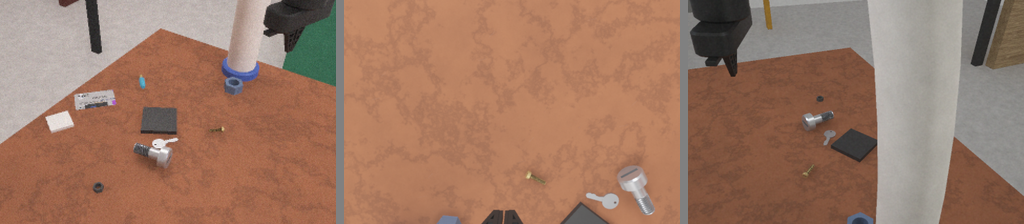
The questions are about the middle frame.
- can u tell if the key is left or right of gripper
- right
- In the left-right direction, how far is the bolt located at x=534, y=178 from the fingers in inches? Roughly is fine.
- 1in to the right
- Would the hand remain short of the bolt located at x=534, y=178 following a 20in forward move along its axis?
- no
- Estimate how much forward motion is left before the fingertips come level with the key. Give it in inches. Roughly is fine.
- about 9in
